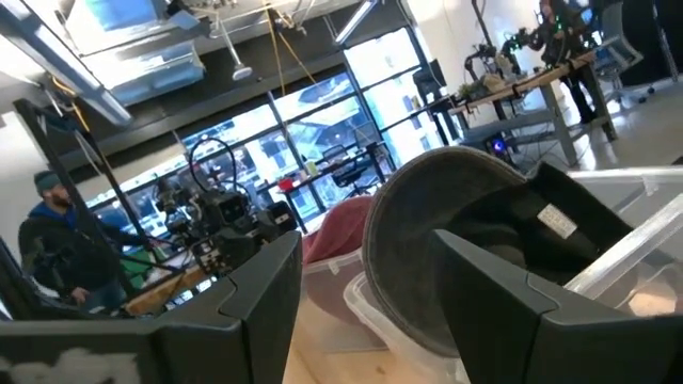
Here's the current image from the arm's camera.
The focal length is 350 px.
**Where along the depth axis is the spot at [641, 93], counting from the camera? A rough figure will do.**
Approximately 131 in.

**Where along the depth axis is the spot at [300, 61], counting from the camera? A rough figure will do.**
Approximately 166 in.

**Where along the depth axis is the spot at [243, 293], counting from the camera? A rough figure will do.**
Approximately 3 in.

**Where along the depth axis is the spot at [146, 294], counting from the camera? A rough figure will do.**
Approximately 64 in.

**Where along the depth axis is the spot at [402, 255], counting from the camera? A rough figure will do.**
Approximately 9 in.

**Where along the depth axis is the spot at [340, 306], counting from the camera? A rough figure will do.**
Approximately 18 in.

